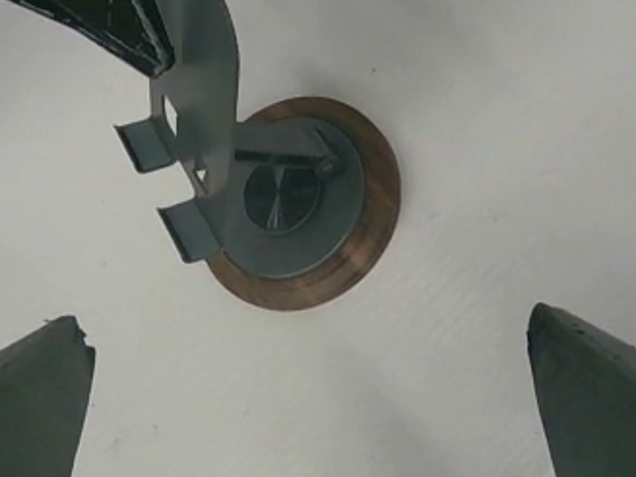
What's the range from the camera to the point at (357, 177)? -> It's roughly 307 millimetres from the lens.
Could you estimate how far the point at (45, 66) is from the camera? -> The depth is 428 millimetres.
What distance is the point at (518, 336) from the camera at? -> 269 millimetres.
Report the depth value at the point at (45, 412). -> It's about 123 millimetres away.
